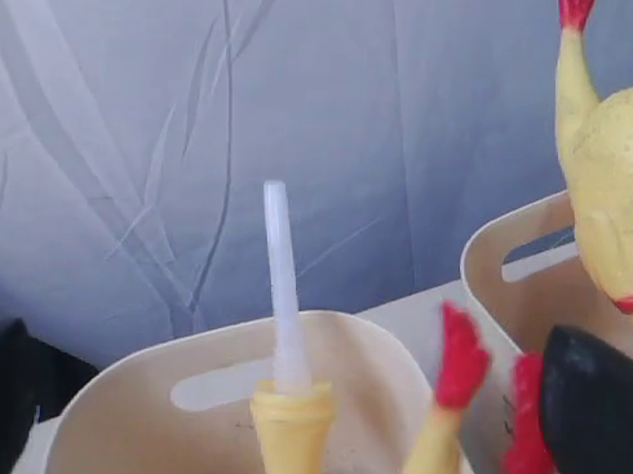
The tube chicken at 290,430 lies roughly 21.4 cm from the fingertips.
